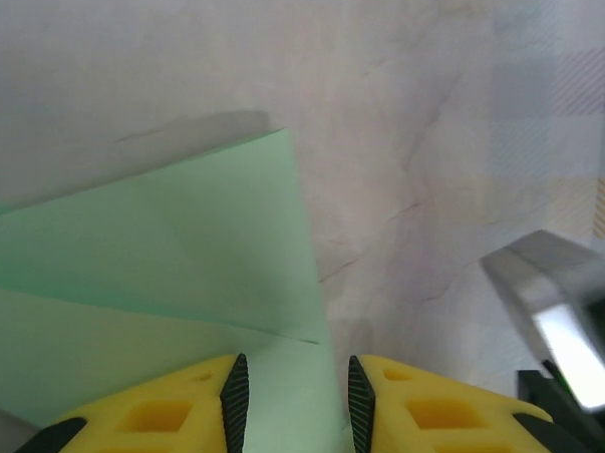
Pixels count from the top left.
the green paper at x=180, y=246 distance from lens: 85 millimetres
farther item, pixel x=71, y=154 vs pixel x=271, y=335: pixel x=271, y=335
farther from camera (pixel x=485, y=380 vs pixel x=138, y=342): pixel x=485, y=380
pixel x=424, y=364 distance from viewpoint: 183 millimetres
pixel x=352, y=55 depth (from camera): 123 millimetres
pixel x=441, y=267 ↔ the green paper at x=180, y=246 distance: 137 millimetres
